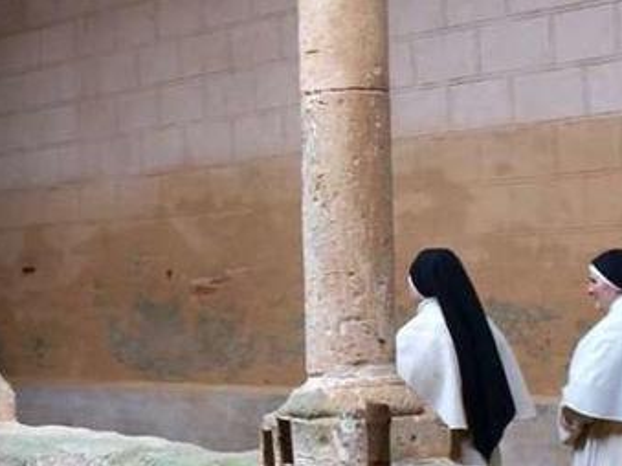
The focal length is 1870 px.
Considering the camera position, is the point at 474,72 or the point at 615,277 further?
the point at 474,72

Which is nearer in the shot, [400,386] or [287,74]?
[400,386]

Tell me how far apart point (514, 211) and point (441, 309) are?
2.61 meters

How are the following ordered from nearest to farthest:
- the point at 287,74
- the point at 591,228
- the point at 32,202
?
the point at 591,228
the point at 287,74
the point at 32,202

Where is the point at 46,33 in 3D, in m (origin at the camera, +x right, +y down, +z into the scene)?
(-1.75, -1.32, 12.36)

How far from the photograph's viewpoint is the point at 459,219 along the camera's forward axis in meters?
9.58

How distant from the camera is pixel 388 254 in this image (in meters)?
5.88

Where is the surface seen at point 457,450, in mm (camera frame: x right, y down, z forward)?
(517, 770, 6697)

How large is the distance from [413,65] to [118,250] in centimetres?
280

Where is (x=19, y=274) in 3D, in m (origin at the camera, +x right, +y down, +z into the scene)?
(-1.98, 0.28, 12.64)

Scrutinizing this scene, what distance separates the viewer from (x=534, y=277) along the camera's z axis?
920cm

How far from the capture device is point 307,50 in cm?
596

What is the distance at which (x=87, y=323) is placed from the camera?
12.1 meters

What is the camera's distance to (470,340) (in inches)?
265

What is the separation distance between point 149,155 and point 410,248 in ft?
7.55

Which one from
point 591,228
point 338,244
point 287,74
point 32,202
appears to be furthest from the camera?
point 32,202

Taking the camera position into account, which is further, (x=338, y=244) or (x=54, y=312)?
(x=54, y=312)

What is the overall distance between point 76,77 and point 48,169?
0.67 metres

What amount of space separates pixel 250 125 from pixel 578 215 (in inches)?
98.1

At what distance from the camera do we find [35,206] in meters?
12.4

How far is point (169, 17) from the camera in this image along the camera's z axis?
37.4 feet

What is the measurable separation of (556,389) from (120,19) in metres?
4.15

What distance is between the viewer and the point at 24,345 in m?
12.6
